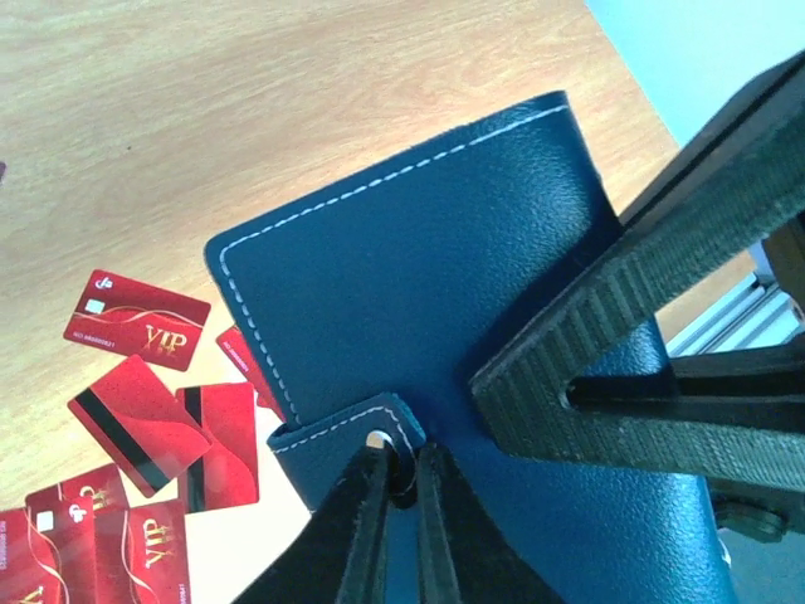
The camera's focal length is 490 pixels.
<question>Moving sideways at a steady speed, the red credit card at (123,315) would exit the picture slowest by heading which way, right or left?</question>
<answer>right</answer>
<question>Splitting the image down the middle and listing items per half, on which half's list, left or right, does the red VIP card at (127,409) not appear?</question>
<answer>right</answer>
